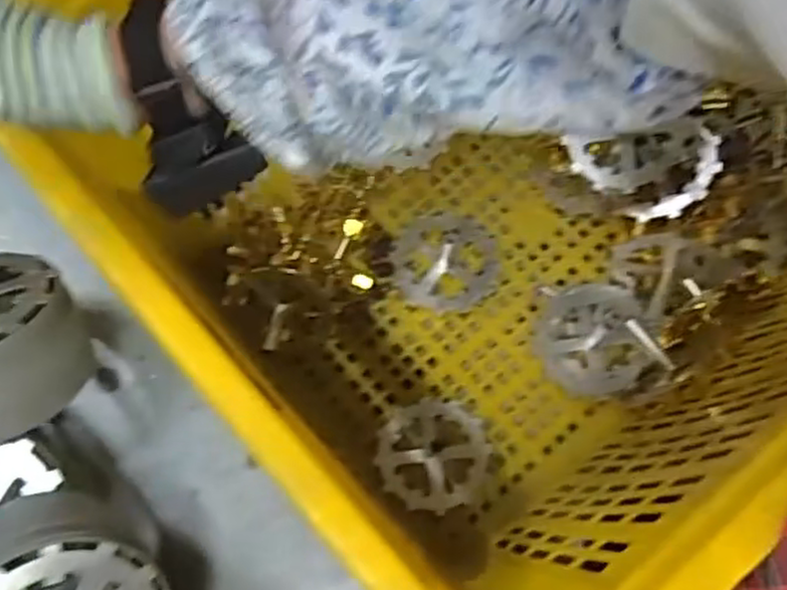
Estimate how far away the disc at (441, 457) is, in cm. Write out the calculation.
Edge pixels: (373, 457), (494, 457)
Actual span ≈ 13.1 cm
Span in the image = 494 − 373 = 121 px
Focal length ≈ 720 px
Distance = focal length × actual span ÷ span in the image = 720 × 13.1 ÷ 121 = 78.0 cm
